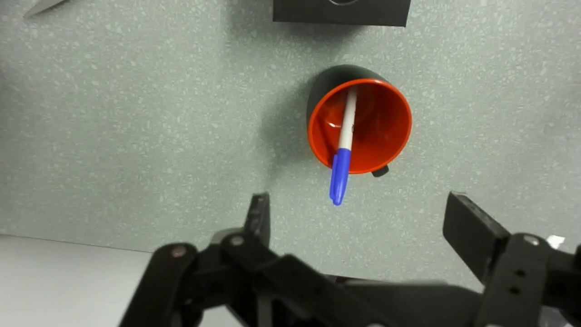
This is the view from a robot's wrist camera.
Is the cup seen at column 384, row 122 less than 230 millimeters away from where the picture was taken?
No.
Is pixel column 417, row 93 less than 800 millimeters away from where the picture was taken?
Yes.
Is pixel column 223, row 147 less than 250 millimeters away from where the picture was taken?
No.
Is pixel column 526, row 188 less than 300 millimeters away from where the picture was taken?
No.
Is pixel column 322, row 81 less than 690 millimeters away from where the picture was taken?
Yes.
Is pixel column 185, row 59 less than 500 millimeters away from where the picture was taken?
Yes.
